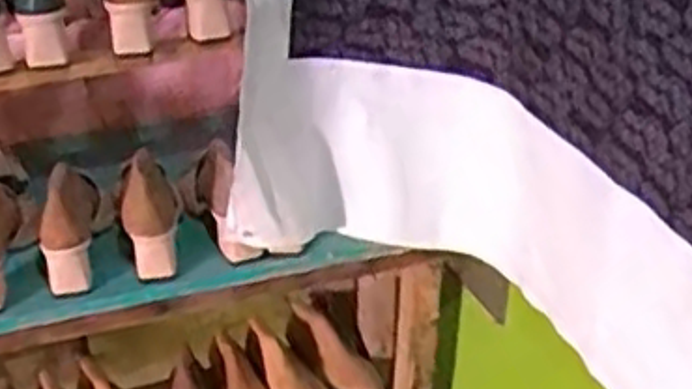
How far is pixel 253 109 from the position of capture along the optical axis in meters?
1.282

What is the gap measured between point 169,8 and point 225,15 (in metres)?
0.115

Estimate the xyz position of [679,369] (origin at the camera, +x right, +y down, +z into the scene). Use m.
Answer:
(0.308, 0.162, 0.987)

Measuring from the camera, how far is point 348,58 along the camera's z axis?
128.7cm

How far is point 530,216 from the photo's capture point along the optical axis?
48.68 inches

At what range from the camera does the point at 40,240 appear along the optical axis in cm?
124.5

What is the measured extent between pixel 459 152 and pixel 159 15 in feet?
1.431

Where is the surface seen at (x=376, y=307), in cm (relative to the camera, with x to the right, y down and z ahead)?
(4.7, 17.7, 163.4)

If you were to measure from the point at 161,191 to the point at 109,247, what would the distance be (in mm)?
100

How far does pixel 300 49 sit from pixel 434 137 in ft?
0.650

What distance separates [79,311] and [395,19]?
0.517 metres

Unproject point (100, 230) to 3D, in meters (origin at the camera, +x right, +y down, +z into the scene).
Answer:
(-0.306, 0.045, 1.278)

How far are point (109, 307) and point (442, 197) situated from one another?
1.407 ft

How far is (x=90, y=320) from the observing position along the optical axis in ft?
4.016

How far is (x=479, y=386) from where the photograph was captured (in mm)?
1496

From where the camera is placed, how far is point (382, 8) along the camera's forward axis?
4.174 ft

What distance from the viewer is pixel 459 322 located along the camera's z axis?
1453mm

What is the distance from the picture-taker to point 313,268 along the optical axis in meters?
1.290
